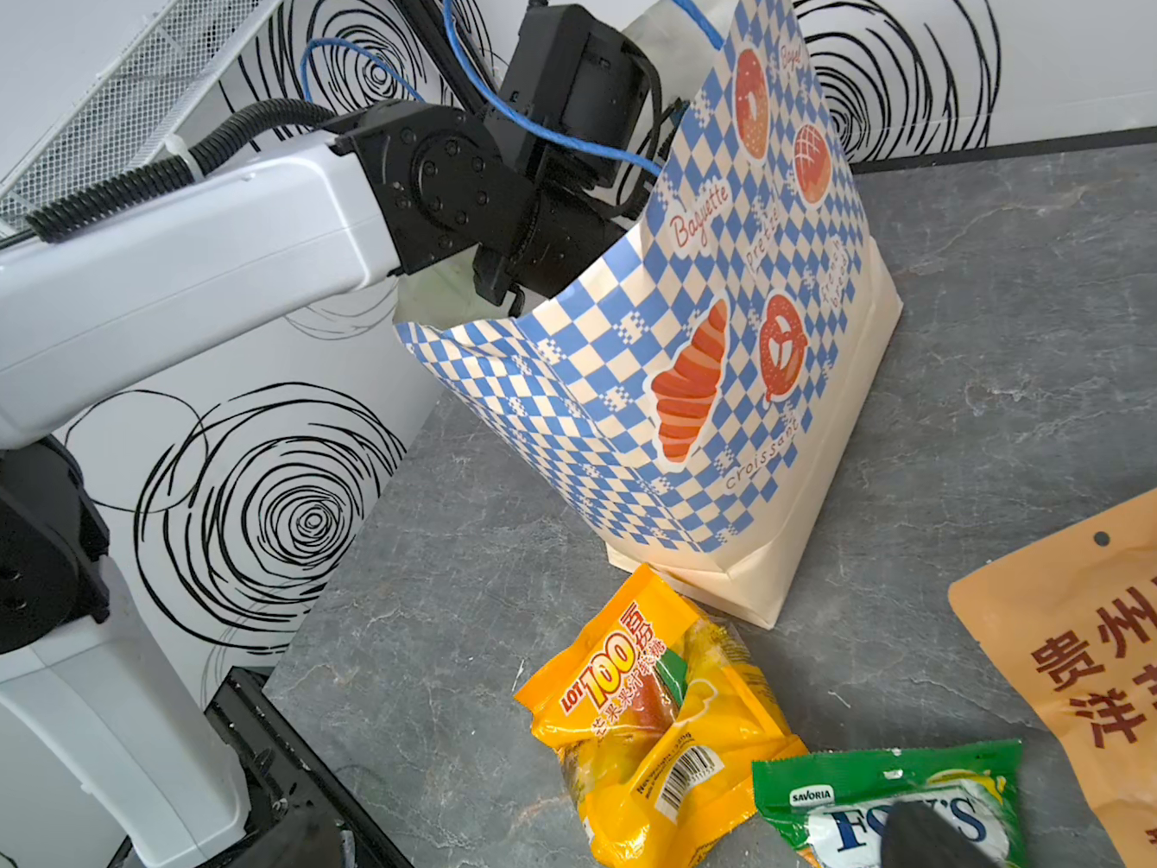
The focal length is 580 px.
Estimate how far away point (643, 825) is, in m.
0.32
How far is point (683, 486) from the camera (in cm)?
31.0
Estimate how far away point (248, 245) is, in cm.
24.4
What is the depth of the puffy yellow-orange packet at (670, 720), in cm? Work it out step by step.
Real size ≈ 13.6 cm
Edges: (580, 814), (742, 646)
Size in the image = √((742 - 580)² + (814 - 646)²) = 233 px
Depth = focal length × real size / size in the image = 580 × 13.6 / 233 = 33.9 cm
